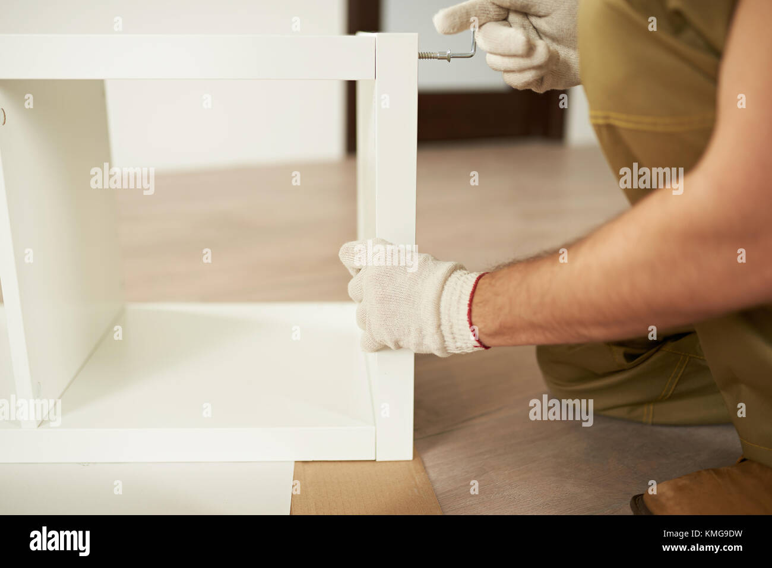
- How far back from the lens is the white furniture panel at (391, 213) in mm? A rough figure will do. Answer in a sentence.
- The white furniture panel at (391, 213) lies at roughly 1037 mm from the camera.
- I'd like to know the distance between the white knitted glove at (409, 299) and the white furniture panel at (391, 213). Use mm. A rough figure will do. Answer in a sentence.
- The 3D distance between the white knitted glove at (409, 299) and the white furniture panel at (391, 213) comes to 87 mm.
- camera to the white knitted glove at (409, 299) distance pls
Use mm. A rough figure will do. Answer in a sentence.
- The white knitted glove at (409, 299) appears at a camera distance of 1023 mm.
